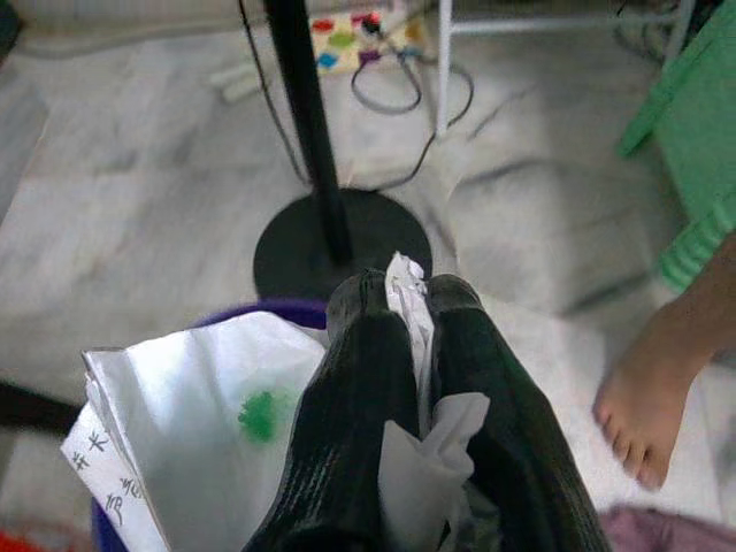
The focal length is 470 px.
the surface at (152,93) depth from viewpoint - 38.0 inches
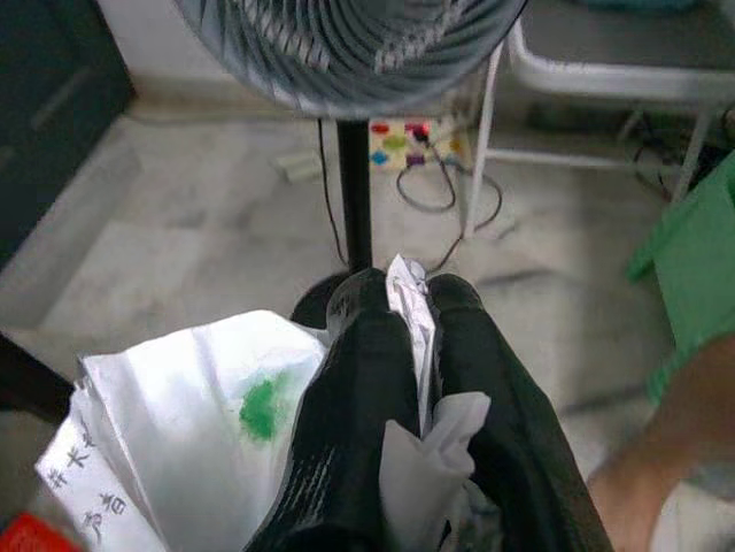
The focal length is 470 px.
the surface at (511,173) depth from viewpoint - 43.7 inches
